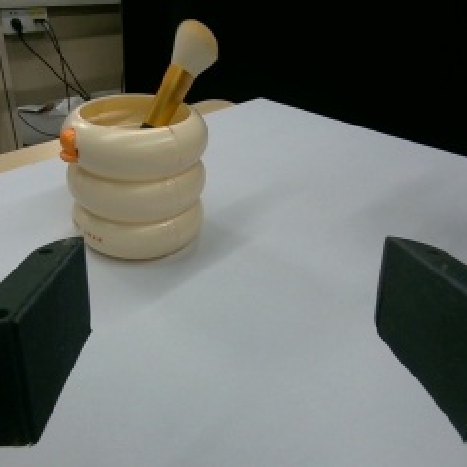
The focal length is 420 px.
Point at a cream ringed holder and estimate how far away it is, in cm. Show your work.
Position in the image: (135, 178)
Edges: (67, 176), (205, 176)
Size in the image = 205 − 67 = 138 px
Actual size ≈ 9.8 cm
Depth = focal length × actual size / size in the image = 420 × 9.8 / 138 = 29.8 cm
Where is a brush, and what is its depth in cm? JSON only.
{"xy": [181, 61], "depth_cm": 29.8}
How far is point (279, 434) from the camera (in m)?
0.205
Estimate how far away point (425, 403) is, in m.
0.224
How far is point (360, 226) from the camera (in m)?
0.373
